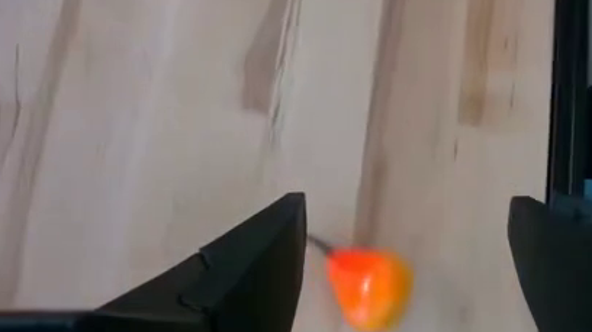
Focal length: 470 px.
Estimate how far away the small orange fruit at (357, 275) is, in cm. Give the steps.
Real size ≈ 2.9 cm
Opposite edges: (347, 322), (363, 249)
Size in pixels = sqrt((363 - 347)^2 + (322 - 249)^2) = 75 px
Distance = focal length * real size / size in pixels = 470 * 2.9 / 75 = 18.2 cm
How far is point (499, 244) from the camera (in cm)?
22.6
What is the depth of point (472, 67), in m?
0.237
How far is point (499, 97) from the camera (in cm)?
23.9
